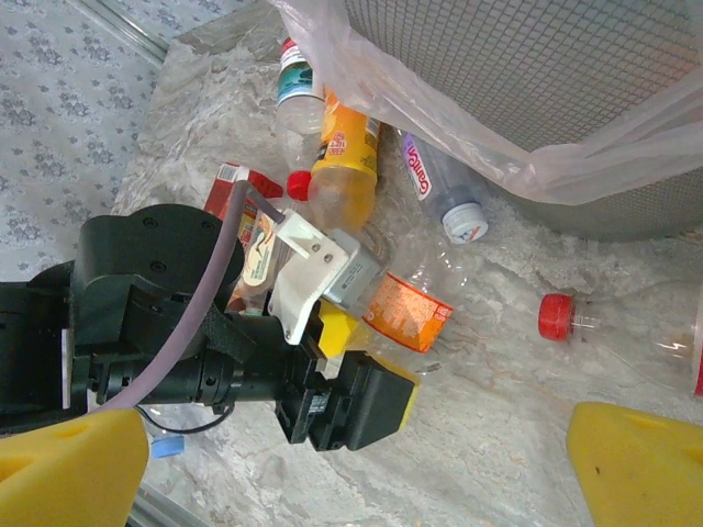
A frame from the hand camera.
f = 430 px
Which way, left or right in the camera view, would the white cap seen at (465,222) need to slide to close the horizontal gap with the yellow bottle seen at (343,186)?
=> left
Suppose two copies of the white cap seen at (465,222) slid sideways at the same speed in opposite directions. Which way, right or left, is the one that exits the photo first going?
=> right
